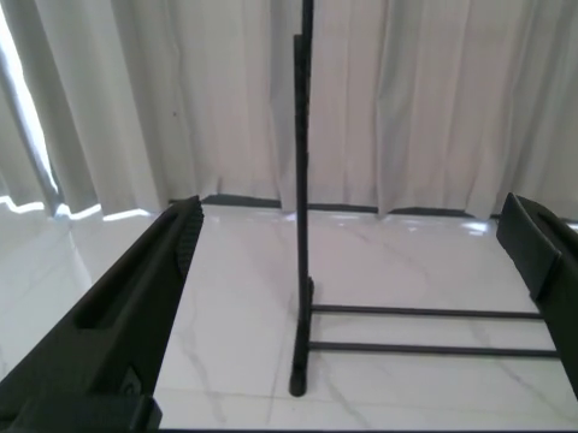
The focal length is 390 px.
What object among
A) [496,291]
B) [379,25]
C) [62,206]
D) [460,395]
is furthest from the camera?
[62,206]

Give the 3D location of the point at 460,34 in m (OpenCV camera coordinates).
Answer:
(0.603, -0.642, 1.315)

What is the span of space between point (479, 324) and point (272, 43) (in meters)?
1.137

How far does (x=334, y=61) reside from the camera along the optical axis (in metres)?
1.416

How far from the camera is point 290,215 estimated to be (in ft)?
5.400

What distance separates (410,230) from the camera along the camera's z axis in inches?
60.84

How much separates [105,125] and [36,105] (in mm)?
224

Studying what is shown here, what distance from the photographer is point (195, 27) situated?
4.568 ft

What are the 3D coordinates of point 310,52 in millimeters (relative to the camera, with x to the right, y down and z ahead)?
(41, -305, 720)

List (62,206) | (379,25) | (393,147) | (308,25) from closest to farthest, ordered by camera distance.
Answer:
1. (308,25)
2. (379,25)
3. (393,147)
4. (62,206)

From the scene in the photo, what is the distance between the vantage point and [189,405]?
0.899 m

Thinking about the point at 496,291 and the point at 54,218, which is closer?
the point at 496,291

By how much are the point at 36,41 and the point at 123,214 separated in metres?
0.670

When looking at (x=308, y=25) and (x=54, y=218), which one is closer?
(x=308, y=25)

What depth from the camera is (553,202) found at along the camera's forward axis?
1.522 metres

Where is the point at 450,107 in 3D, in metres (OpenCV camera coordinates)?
(0.624, -0.420, 1.449)

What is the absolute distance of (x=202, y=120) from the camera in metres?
1.572

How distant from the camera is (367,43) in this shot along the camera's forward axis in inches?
53.91

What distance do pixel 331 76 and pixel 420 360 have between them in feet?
3.361

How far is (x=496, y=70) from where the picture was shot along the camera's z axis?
52.96 inches

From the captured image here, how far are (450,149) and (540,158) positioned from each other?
32.4cm

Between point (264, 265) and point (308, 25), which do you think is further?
point (264, 265)

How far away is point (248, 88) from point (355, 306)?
0.886m
